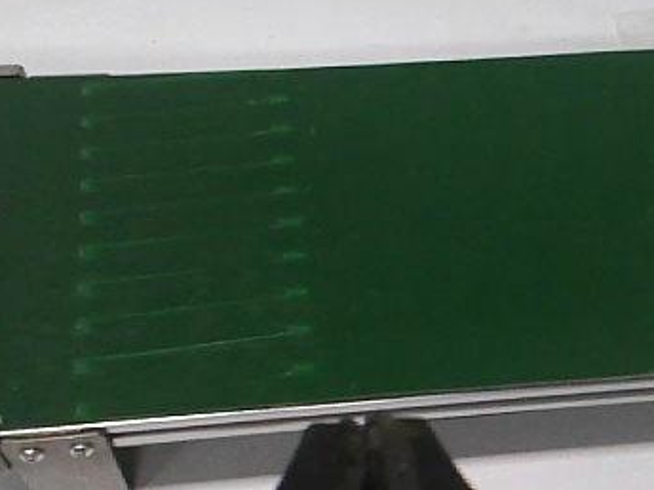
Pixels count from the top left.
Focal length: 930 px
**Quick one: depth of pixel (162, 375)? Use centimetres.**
31.7 centimeters.

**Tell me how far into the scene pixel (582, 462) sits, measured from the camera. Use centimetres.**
38.0 centimeters.

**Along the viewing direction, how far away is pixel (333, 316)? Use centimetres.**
33.1 centimeters.

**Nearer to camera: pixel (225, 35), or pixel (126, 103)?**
Pixel (126, 103).

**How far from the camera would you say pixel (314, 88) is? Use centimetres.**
38.7 centimeters.

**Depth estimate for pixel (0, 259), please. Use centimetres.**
33.9 centimeters.

